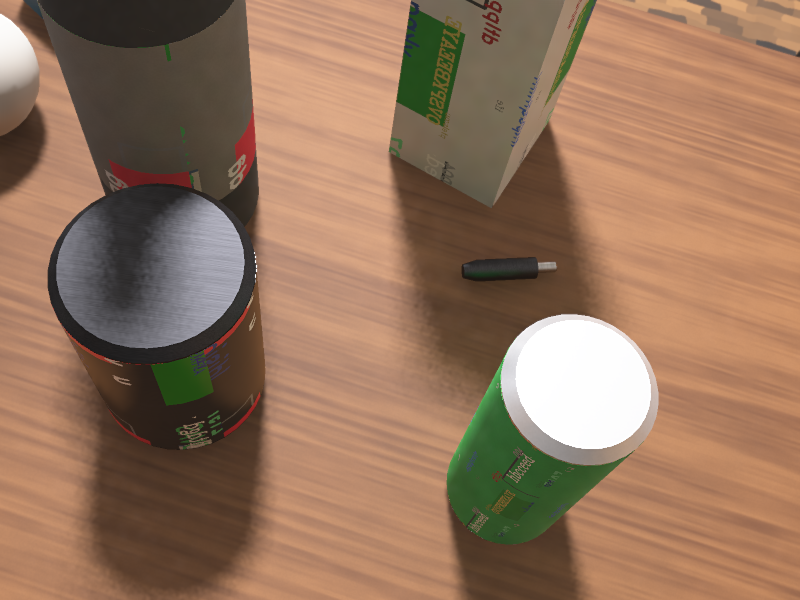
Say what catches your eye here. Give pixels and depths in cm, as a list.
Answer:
- can (551, 427): 29.2 cm

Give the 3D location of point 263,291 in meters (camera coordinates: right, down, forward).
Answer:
(-0.067, -0.004, 0.451)

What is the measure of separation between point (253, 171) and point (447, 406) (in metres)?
0.146

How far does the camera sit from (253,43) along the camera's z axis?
519 mm

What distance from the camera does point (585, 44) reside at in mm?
543

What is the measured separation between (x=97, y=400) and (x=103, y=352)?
11.2 cm

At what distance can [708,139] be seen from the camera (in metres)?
0.520

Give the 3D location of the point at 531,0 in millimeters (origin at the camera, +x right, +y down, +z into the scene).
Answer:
(51, -117, 359)

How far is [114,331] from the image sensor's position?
31.7 centimetres

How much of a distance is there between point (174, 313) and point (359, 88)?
23.3 centimetres

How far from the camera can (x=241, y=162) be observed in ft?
1.374

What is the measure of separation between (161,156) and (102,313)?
0.291 ft

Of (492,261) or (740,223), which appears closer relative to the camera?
(492,261)

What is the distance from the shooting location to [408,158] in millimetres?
489

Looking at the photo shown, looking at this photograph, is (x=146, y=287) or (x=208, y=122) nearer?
(x=146, y=287)

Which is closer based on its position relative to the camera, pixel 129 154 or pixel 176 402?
pixel 176 402

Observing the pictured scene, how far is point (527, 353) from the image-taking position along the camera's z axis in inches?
11.90

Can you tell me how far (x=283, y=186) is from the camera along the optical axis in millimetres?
479
